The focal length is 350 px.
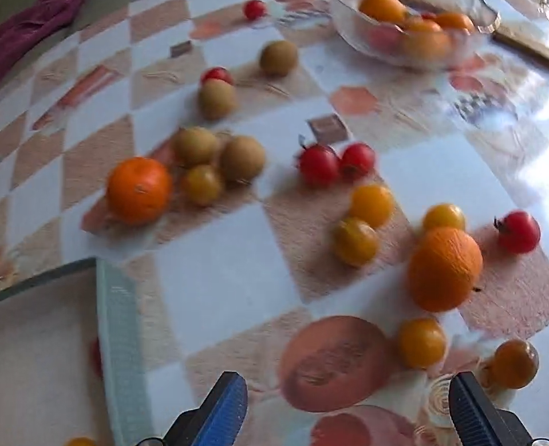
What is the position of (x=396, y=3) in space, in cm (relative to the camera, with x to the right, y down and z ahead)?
(8.3, -17.9, 23.0)

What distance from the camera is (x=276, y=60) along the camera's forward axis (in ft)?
0.741

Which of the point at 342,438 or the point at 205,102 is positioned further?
the point at 205,102

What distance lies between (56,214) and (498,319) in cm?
27.9

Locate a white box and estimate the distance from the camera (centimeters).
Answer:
(115, 329), 14.1 centimeters

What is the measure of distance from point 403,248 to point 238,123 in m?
0.129

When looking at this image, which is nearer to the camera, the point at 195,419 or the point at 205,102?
the point at 195,419

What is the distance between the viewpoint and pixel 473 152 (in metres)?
0.187

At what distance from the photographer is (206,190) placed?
0.183 m

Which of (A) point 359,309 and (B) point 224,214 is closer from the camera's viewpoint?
(A) point 359,309

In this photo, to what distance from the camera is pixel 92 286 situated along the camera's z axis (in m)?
0.168

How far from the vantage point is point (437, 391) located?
0.129 metres

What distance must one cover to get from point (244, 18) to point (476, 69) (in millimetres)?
208

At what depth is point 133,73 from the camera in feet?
0.919

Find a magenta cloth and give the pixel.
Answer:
(1,60)

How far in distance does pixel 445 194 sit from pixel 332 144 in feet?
0.231

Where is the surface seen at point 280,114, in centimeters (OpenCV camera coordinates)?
(0.2, -6.9, 22.0)

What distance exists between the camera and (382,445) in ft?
0.402

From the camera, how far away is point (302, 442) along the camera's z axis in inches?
5.09
